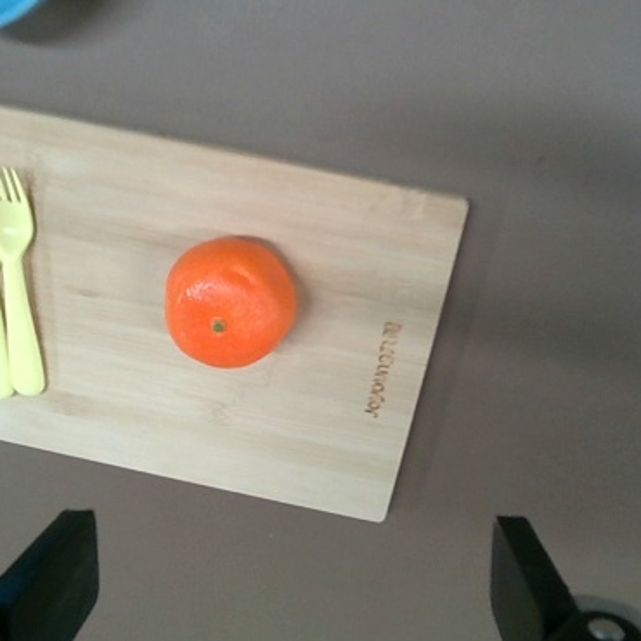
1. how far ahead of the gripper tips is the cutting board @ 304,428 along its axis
29.1cm
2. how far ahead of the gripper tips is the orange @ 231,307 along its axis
21.1cm
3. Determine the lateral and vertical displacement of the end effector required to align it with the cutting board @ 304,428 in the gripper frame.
1.3cm left, then 5.2cm down
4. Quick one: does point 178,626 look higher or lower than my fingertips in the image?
lower
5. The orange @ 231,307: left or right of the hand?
left
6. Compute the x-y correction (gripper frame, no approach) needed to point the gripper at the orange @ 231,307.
4.9cm left, then 3.9cm up
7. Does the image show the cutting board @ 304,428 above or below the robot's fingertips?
above
